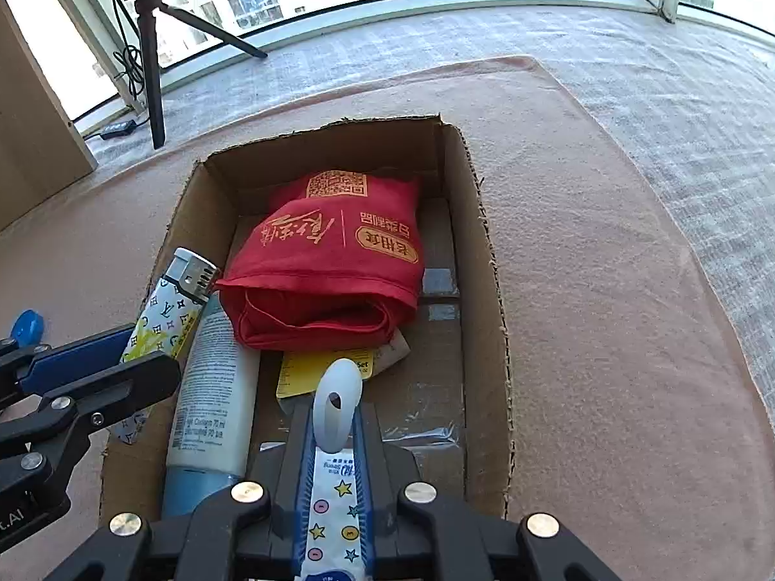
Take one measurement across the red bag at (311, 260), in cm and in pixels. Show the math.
Physical size: about 9.9 cm
Opposite edges: (231, 263), (422, 257)
Size in pixels = sqrt((422 - 231)^2 + (263 - 257)^2) = 191 px
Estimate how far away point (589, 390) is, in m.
0.179
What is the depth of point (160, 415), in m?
0.199
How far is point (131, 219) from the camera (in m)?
0.344
